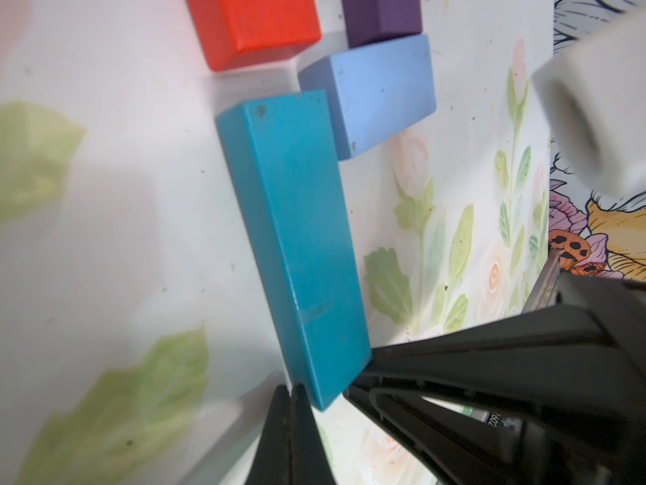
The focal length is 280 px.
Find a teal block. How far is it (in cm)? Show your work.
Position in the image: (299, 242)
Opposite edges: (269, 97), (324, 410)
Size in pixels = √((324 - 269)² + (410 - 97)²) = 318 px
True size ≈ 9.0 cm
Distance from the camera = focal length · true size / size in pixels = 280 · 9.0 / 318 = 7.9 cm
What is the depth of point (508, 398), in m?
0.08
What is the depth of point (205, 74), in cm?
7.2
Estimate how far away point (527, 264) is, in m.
0.31
